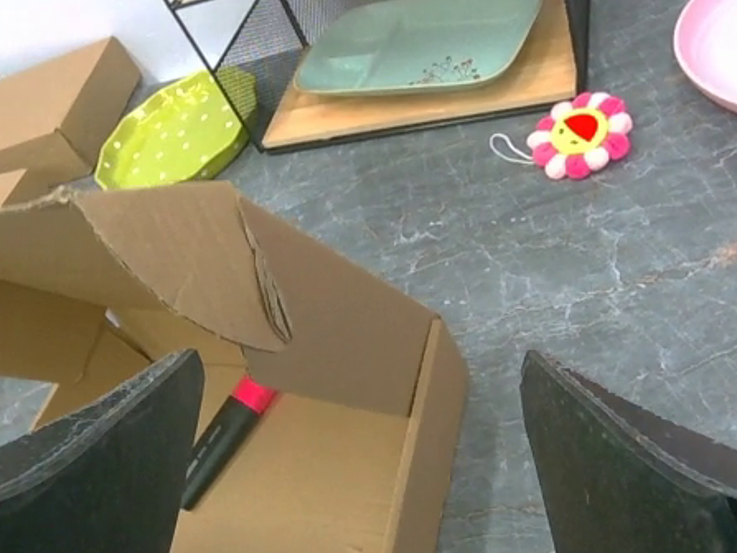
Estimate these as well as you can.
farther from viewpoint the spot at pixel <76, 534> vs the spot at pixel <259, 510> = spot at pixel <259, 510>
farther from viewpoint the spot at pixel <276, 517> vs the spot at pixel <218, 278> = spot at pixel <276, 517>
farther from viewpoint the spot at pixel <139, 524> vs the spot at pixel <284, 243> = spot at pixel <284, 243>
